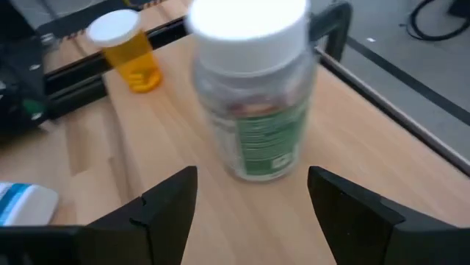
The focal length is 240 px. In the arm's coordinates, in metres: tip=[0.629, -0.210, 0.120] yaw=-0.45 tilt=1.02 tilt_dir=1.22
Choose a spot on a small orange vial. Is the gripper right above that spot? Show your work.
Small orange vial: pixel (114, 32)
Spot straight below the gripper: (263, 218)
Error right in the picture: about -0.108 m
Error up in the picture: about 0.131 m
Picture right, in the arm's axes = (cos(yaw), sin(yaw)) = (cos(-0.45), sin(-0.45)) = (0.900, -0.435)
Picture up, in the arm's axes = (-sin(yaw), cos(yaw)) = (0.435, 0.900)
Move = error right * picture right + error up * picture up = -0.108 * (0.900, -0.435) + 0.131 * (0.435, 0.900) = (-0.040, 0.165) m
New position = tip + move = (0.629, -0.210) + (-0.040, 0.165) = (0.589, -0.045) m
Distance to move = sqrt((-0.040)^2 + 0.165^2) = 0.170 m
Lined up (within 0.02 m)? 0.170 >= 0.02, so no
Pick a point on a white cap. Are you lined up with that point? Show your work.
White cap: pixel (250, 32)
Spot straight below the gripper: (263, 218)
Error right in the picture: about 0.004 m
Error up in the picture: about 0.029 m
Picture right, in the arm's axes = (cos(yaw), sin(yaw)) = (cos(-0.45), sin(-0.45)) = (0.900, -0.435)
Picture up, in the arm's axes = (-sin(yaw), cos(yaw)) = (0.435, 0.900)
Move = error right * picture right + error up * picture up = 0.004 * (0.900, -0.435) + 0.029 * (0.435, 0.900) = (0.016, 0.024) m
New position = tip + move = (0.629, -0.210) + (0.016, 0.024) = (0.645, -0.186) m
Distance to move = sqrt(0.016^2 + 0.024^2) = 0.029 m
Lined up (within 0.02 m)? 0.029 >= 0.02, so no
